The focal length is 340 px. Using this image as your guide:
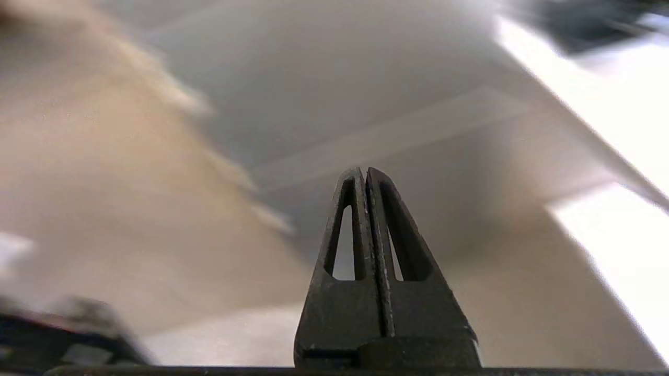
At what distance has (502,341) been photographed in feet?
3.523

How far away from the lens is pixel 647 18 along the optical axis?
598 millimetres
